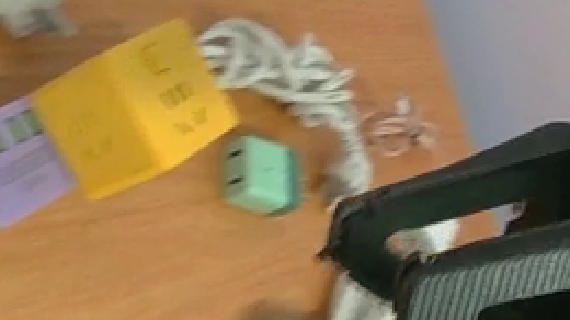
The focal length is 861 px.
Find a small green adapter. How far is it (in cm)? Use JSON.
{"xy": [250, 171], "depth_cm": 51.6}
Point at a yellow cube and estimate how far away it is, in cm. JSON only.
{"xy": [150, 104], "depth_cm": 37.8}
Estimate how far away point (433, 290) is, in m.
0.156
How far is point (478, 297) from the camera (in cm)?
15.7
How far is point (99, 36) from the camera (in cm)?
48.8
